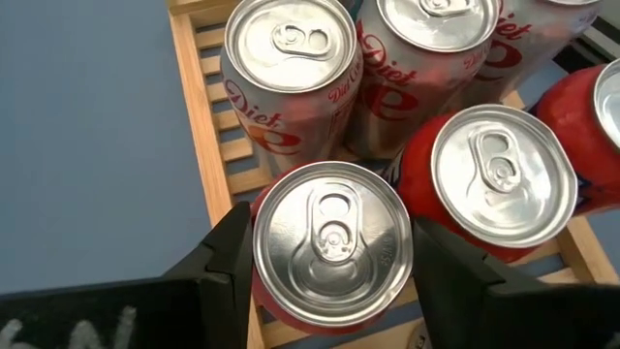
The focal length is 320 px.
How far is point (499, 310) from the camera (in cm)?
6.5
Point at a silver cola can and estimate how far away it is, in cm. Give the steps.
Location: (292, 56)
Edge pixels: (225, 87), (357, 87)
Size in the image = 357 − 225 = 132 px
Real size ≈ 5.7 cm
Distance from the camera = focal length × real size ÷ size in the image = 320 × 5.7 ÷ 132 = 13.8 cm
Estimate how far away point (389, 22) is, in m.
0.135
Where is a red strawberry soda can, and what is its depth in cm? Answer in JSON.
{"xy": [577, 108], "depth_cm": 13.0}
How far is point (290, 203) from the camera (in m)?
0.100
